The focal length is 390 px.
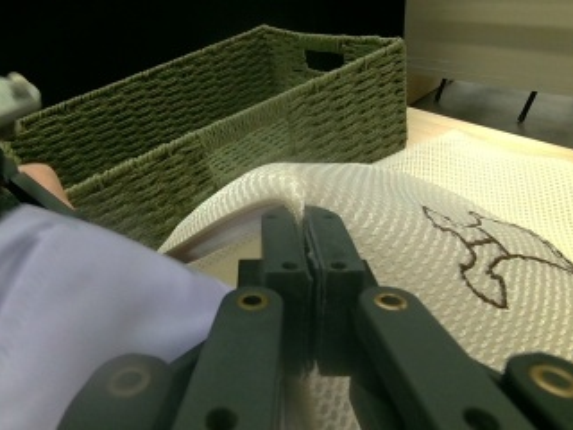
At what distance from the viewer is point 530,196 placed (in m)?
0.342

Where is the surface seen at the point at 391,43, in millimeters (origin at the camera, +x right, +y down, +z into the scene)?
(102, -168, 388)

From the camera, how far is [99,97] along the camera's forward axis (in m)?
0.468

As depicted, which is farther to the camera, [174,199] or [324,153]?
[324,153]

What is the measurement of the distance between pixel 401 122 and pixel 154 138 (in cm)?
32.2

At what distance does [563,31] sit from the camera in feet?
3.886

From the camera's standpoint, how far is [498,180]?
0.368 m

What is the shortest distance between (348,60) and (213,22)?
2.027 ft

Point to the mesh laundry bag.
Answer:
(459, 296)

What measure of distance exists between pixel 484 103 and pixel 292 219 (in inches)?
80.43

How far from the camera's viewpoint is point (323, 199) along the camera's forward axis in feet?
0.524

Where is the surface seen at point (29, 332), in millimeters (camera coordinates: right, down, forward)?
(-55, 25, 80)

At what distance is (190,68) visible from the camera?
0.519 metres

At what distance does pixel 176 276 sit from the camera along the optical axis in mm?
99

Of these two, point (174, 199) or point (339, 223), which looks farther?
point (174, 199)

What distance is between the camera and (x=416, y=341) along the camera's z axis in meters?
0.062

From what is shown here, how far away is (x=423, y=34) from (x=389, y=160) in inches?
51.38

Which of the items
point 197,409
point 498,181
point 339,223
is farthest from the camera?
point 498,181
